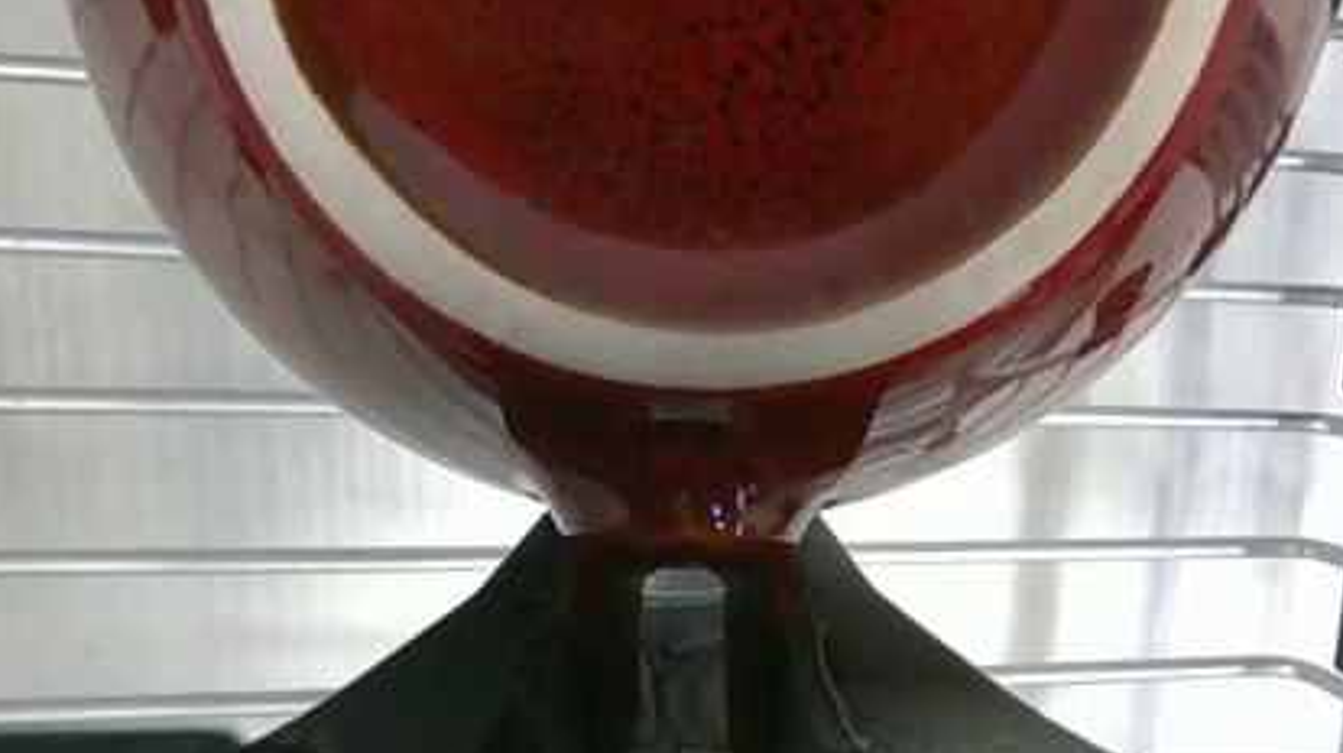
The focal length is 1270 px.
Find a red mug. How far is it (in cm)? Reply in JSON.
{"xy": [695, 30], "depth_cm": 9.9}
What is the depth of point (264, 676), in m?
0.238
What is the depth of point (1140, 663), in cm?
28.5
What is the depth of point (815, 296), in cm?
9.9
